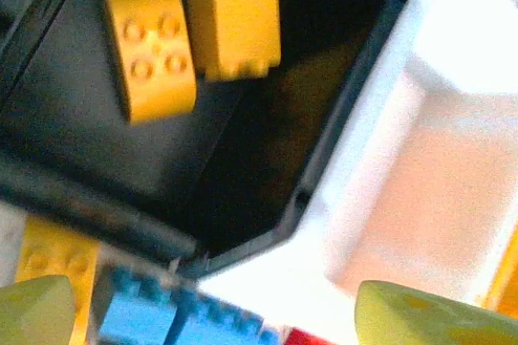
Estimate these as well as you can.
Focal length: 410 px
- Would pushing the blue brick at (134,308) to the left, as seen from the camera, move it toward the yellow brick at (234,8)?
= no
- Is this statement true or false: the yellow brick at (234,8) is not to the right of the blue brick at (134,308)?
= false
